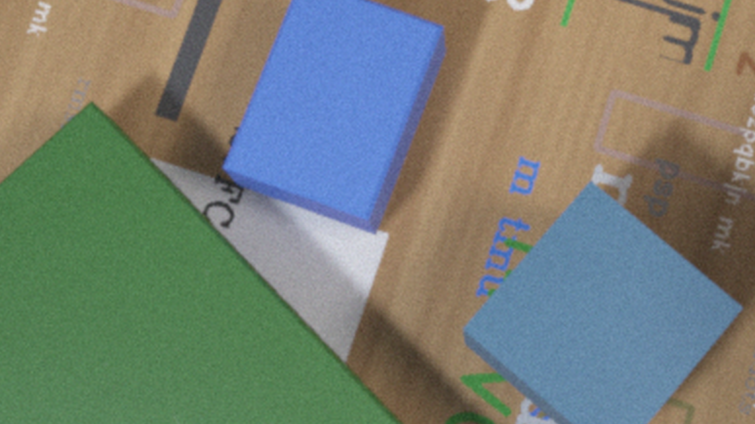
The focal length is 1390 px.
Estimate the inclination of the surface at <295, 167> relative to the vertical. about 90°
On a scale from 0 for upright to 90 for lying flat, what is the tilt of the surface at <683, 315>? about 90°
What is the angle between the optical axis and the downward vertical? about 11°
